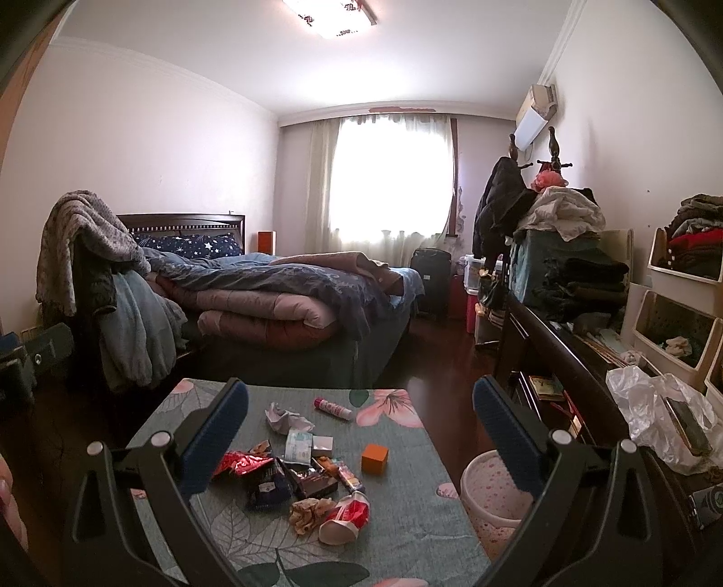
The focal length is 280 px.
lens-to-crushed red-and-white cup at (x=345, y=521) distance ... 24.9 cm.
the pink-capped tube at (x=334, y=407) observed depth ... 53.7 cm.
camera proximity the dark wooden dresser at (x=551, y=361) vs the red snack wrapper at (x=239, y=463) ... The red snack wrapper.
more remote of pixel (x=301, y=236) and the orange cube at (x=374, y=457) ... Pixel (x=301, y=236).
